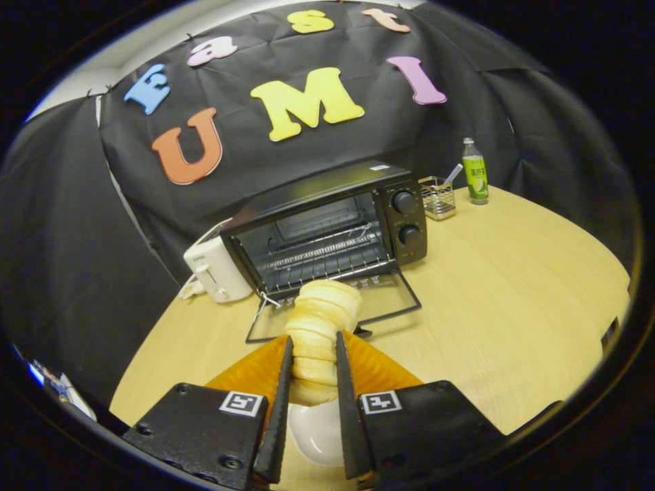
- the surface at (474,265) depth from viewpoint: 12.5 in
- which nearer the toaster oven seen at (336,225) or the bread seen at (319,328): the bread
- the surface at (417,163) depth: 27.5 in
